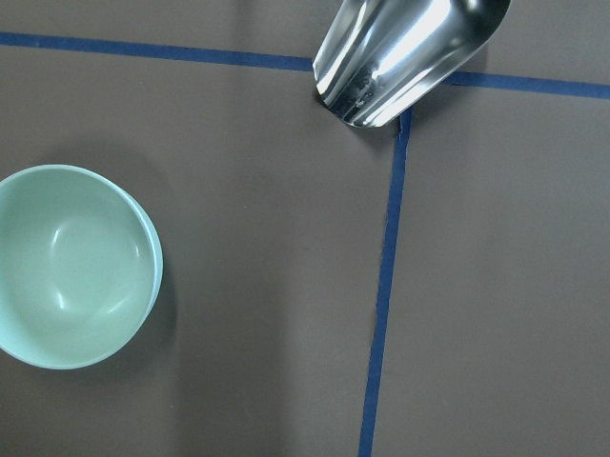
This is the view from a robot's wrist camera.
In the comparison between the point at (35, 144) and the metal scoop @ (406, 52), the closer to the camera is the metal scoop @ (406, 52).
The camera is separated from the point at (343, 107) by 32 centimeters.
The distance between the lens and the point at (224, 212) is 34 centimeters.
The estimated distance from the point at (556, 244) to the metal scoop @ (406, 52) is 18 centimeters.
The range from the camera to the point at (213, 349) is 35 centimeters.
The estimated depth of the point at (341, 99) from the camera is 32 centimeters.
